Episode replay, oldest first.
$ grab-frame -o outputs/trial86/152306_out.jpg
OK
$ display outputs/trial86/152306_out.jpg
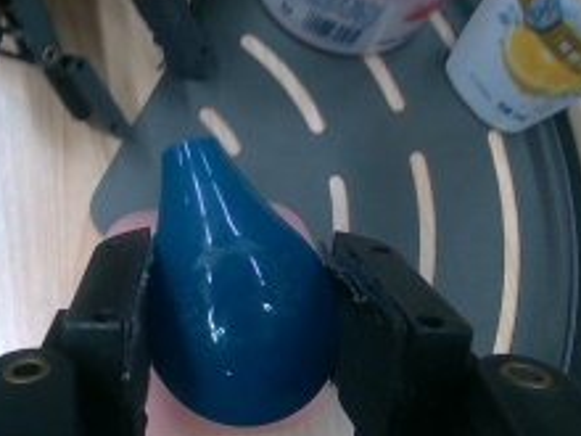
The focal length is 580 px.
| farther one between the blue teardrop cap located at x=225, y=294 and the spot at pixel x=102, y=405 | the blue teardrop cap located at x=225, y=294 |
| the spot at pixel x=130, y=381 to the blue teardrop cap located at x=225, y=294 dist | 1.0 inches |
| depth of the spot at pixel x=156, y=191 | 9.6 inches |
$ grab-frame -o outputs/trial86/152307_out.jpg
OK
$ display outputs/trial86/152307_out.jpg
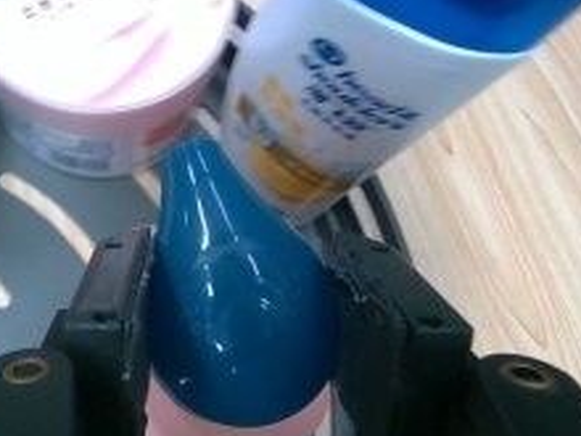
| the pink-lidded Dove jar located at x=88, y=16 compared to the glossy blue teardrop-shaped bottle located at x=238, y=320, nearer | the glossy blue teardrop-shaped bottle |
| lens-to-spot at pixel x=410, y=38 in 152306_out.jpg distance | 11.4 inches |
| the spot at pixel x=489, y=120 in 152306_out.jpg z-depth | 11.3 inches |
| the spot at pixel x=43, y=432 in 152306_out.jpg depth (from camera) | 2.2 inches |
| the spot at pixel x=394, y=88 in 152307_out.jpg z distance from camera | 5.6 inches |
